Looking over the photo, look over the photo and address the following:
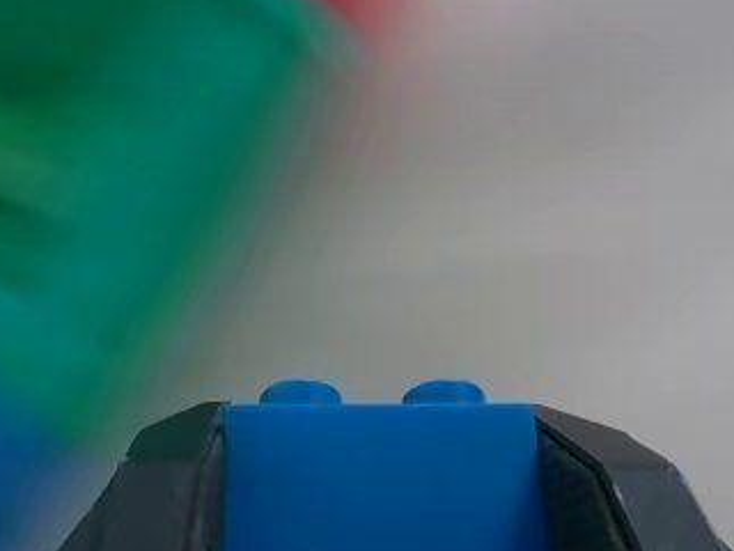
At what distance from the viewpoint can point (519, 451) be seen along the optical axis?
0.296ft

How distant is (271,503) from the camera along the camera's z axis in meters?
0.087

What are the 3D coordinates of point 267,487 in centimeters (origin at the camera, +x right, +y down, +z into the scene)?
(-1.0, 2.1, 8.8)

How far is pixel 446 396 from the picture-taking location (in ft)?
0.317

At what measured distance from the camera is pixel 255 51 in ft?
0.715

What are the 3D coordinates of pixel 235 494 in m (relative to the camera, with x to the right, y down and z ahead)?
(-0.013, 0.022, 0.087)

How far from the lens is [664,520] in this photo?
2.82 inches

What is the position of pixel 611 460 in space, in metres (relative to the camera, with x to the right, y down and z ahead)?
(0.022, 0.016, 0.080)

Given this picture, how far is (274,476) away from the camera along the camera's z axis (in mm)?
88

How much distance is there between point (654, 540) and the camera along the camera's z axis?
0.069m

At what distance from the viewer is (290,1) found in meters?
0.220

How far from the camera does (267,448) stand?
0.089 metres
